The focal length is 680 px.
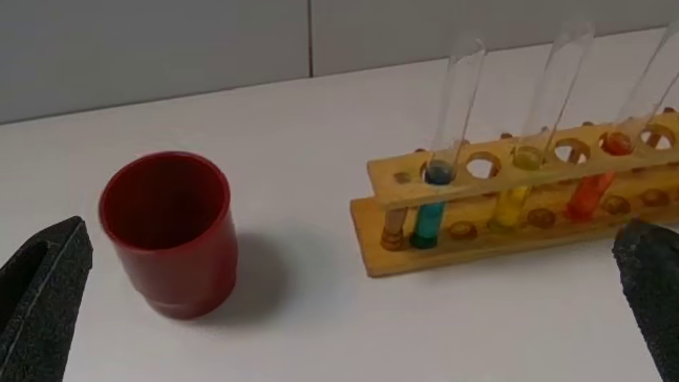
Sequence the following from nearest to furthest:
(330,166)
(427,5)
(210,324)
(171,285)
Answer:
(171,285), (210,324), (330,166), (427,5)

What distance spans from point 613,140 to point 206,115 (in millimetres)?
315

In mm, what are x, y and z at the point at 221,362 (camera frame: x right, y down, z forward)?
(-77, 113, 433)

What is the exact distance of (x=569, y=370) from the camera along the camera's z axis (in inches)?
17.09

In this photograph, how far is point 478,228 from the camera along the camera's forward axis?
1.612ft

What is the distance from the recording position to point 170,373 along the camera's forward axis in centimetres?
42.8

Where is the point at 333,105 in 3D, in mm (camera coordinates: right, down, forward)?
(-6, -71, 581)

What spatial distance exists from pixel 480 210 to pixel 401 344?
0.12 m

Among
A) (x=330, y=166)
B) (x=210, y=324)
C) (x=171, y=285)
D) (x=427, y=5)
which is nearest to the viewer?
(x=171, y=285)

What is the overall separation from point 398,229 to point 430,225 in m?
0.02

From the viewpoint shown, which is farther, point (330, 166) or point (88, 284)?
point (330, 166)

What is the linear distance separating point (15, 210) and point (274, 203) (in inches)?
7.91

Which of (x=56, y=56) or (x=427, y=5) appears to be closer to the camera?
(x=56, y=56)

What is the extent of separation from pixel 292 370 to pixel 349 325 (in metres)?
0.05

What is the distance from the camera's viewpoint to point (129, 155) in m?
0.55

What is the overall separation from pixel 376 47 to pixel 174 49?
0.18m

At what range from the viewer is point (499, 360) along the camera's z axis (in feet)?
1.44

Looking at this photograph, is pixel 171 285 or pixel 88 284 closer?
pixel 171 285

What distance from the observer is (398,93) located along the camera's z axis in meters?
0.59

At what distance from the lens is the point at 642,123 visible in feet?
1.45

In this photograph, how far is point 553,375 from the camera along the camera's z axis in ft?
1.42

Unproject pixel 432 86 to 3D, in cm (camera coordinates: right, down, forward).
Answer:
(7.9, -8.8, 59.6)

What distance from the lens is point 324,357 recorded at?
437 mm
